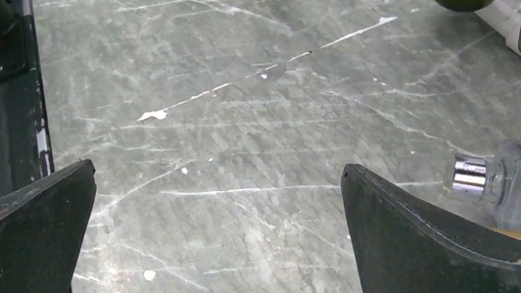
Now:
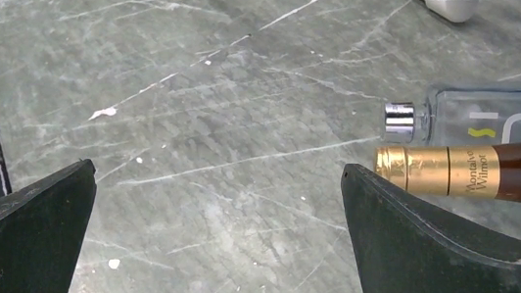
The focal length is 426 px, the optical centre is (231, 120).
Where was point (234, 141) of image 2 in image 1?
[283, 165]
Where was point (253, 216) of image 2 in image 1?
[295, 248]
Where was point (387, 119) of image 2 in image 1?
[456, 174]
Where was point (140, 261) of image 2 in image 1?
[175, 276]
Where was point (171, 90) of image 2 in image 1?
[224, 101]
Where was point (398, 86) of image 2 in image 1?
[464, 130]
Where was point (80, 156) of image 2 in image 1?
[126, 157]
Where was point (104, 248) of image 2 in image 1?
[141, 257]
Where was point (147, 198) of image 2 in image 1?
[188, 212]
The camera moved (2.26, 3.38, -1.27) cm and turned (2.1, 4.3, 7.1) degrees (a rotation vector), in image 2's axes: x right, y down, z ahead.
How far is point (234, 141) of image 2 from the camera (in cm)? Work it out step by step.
Match in image 1: (283, 165)
Lens distortion: small
With the camera's turn undone = (283, 165) rotated by (-2.1, -4.3, -7.1) degrees = (257, 176)
Shift in y = 176 − 141 = 35 px
Pixels from centre = 176 − 120 = 56 px
Depth = (focal length × move down − pixels from centre × move ahead) / shift = (426 × 3.38 − 56 × (-1.27)) / 35 = (1439.88 − (-71.12)) / 35 = 1511 / 35 = 43.2 cm
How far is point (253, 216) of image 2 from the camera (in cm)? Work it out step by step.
Match in image 1: (295, 248)
Lens distortion: small
With the camera's turn undone = (295, 248) rotated by (-2.1, -4.3, -7.1) degrees = (279, 257)
Shift in y = 257 − 216 = 41 px
Pixels from centre = 257 − 120 = 137 px
Depth = (focal length × move down − pixels from centre × move ahead) / shift = (426 × 3.38 − 137 × (-1.27)) / 41 = (1439.88 − (-173.99)) / 41 = 1613.87 / 41 = 39.4 cm
